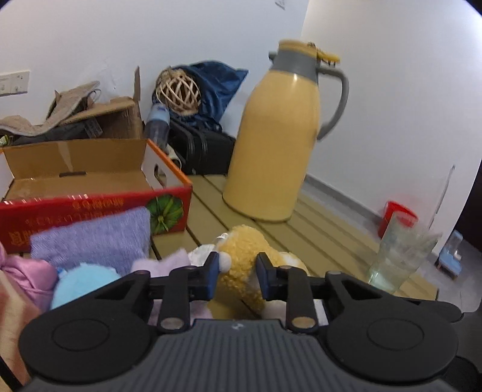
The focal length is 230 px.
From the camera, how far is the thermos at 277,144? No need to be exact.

33 centimeters.

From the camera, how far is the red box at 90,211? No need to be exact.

20 centimeters.

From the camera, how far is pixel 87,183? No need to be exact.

34 centimeters.

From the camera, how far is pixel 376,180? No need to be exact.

174 centimeters.

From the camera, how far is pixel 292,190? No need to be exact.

38 centimeters.

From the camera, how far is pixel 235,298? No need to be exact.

22 centimeters.

